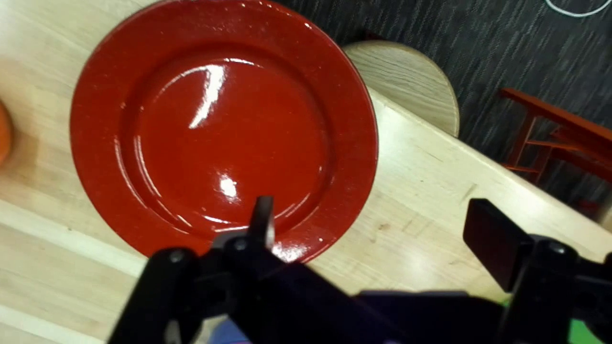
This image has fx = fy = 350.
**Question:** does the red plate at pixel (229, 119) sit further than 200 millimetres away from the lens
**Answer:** yes

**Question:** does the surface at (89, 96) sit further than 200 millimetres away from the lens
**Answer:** yes

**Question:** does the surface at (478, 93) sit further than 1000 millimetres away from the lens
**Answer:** yes

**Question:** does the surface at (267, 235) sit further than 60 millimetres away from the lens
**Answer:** yes

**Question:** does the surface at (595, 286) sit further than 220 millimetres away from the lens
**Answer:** no

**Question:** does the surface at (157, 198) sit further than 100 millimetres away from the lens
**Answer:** yes

